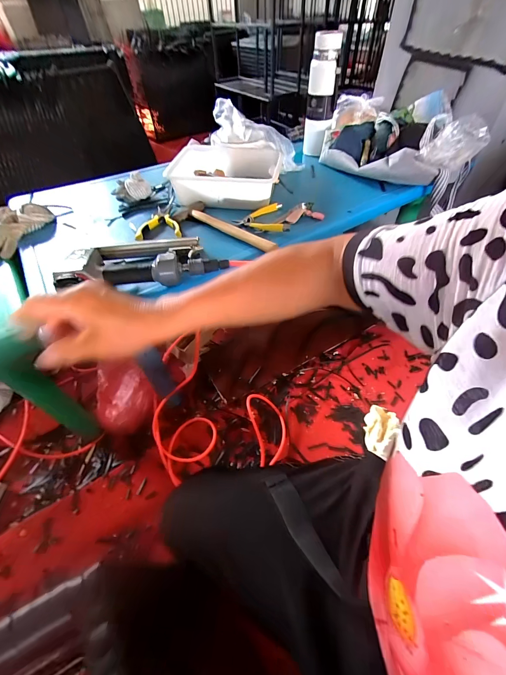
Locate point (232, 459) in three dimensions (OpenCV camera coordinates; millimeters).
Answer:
(-57, 343, 799)

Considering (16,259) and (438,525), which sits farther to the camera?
(16,259)

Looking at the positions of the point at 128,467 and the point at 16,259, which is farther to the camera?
the point at 128,467

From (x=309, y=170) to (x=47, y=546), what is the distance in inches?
47.36

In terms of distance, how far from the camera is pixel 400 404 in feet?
2.945

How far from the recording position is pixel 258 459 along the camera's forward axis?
0.792 m

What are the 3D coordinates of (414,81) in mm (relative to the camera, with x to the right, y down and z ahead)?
(533, -845, 934)

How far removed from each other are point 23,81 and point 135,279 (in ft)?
4.091

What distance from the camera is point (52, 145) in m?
1.279

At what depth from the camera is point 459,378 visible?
18.9 centimetres

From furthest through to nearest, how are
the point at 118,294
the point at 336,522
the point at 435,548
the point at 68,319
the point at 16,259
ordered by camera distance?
the point at 16,259, the point at 336,522, the point at 118,294, the point at 68,319, the point at 435,548

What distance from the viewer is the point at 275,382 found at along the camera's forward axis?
3.060ft

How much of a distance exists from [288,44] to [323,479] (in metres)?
2.622

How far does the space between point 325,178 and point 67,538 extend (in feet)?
3.782

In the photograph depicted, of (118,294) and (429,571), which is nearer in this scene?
(429,571)

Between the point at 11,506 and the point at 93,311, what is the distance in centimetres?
85.3

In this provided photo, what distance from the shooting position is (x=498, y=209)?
0.569ft

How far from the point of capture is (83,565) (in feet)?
2.135

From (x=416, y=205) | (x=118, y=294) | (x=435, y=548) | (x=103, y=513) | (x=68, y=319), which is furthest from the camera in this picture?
(x=416, y=205)

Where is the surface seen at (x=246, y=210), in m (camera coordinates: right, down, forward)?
(-0.017, -0.316, 0.707)

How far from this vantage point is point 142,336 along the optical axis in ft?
0.865

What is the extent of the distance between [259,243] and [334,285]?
32.7 centimetres

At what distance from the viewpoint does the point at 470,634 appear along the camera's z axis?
15.4 centimetres
